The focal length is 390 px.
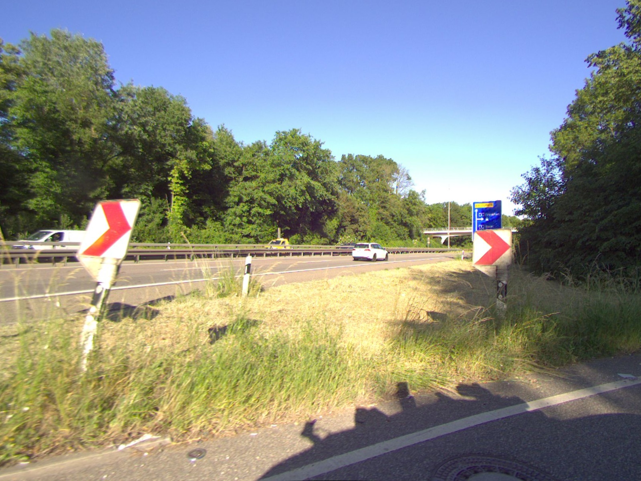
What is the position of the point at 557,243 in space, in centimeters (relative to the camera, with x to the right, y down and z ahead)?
(1422, 14, 2312)

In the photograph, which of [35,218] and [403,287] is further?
[35,218]

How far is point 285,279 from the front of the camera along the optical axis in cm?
1425

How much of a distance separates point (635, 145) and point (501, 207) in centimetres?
2204

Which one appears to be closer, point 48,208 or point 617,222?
point 617,222

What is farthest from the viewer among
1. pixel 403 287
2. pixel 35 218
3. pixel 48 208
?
pixel 48 208

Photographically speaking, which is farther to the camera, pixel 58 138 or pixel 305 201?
pixel 305 201

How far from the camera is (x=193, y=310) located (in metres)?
7.86

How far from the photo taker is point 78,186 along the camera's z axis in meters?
41.4

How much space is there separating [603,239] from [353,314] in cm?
1257

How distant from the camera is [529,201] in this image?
2455 cm

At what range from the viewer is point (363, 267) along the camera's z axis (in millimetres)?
21193

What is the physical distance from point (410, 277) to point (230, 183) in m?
44.7

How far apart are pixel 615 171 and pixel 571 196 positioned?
88.8 inches

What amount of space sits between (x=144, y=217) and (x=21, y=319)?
143 feet

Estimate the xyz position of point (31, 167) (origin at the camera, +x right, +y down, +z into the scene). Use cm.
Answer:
(-2920, -706, 4113)

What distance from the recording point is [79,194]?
1806 inches

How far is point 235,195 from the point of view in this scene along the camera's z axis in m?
56.5

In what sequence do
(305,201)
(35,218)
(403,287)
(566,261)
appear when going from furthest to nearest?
(305,201) → (35,218) → (566,261) → (403,287)

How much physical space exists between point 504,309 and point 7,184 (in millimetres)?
55939

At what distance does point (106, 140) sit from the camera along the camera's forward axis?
41.6m

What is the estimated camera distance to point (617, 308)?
5.20 metres

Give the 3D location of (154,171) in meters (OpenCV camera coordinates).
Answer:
(-20.28, -8.06, 49.17)
